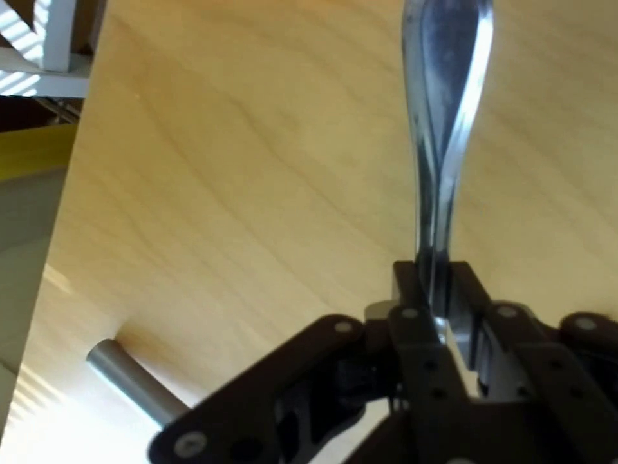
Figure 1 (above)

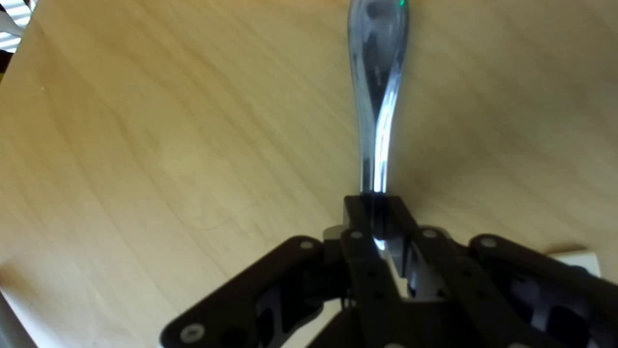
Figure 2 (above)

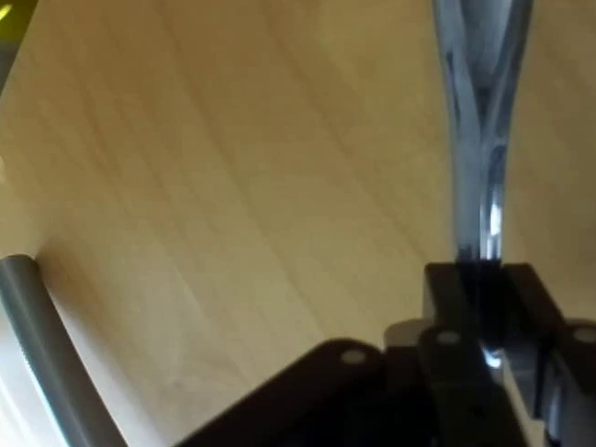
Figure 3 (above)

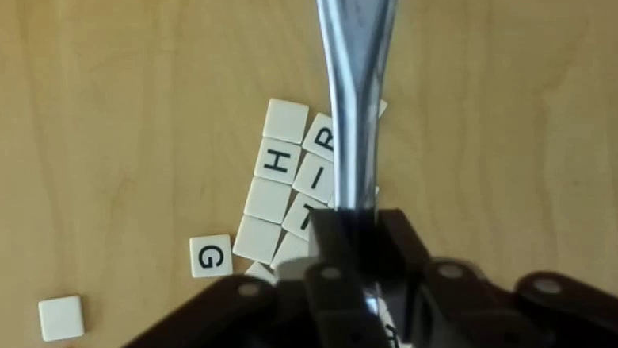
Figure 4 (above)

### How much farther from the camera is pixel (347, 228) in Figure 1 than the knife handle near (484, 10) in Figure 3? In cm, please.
9.7 cm

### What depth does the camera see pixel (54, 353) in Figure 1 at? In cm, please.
about 39.5 cm

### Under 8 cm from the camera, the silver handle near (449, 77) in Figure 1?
nope

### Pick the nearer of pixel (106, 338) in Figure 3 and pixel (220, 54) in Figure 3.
pixel (220, 54) in Figure 3

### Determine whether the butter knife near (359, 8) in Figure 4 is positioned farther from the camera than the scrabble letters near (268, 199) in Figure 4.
nope

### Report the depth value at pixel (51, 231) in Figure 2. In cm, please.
about 26.5 cm

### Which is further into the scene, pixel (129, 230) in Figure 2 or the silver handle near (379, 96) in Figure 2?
pixel (129, 230) in Figure 2

